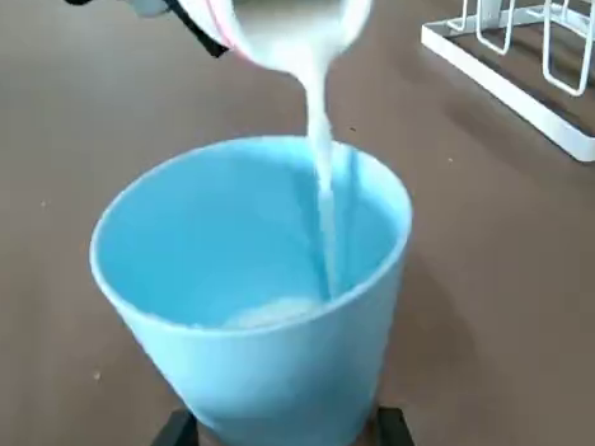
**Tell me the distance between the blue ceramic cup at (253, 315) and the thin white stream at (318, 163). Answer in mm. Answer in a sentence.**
The blue ceramic cup at (253, 315) and the thin white stream at (318, 163) are 68 mm apart.

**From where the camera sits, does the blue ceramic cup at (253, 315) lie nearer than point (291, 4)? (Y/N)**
N.

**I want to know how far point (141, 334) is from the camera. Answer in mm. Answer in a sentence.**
Point (141, 334) appears at a camera distance of 105 mm.

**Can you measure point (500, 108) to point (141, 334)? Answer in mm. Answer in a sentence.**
The segment joining point (500, 108) and point (141, 334) has a length of 300 mm.

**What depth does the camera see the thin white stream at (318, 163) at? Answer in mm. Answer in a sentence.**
The thin white stream at (318, 163) is at a depth of 133 mm.

